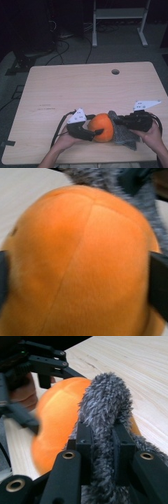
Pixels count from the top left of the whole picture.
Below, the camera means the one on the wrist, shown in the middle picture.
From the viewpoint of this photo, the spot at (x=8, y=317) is eight centimetres away.
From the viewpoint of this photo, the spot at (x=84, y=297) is eight centimetres away.
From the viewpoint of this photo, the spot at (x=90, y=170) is twelve centimetres away.
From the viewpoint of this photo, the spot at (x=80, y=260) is eight centimetres away.
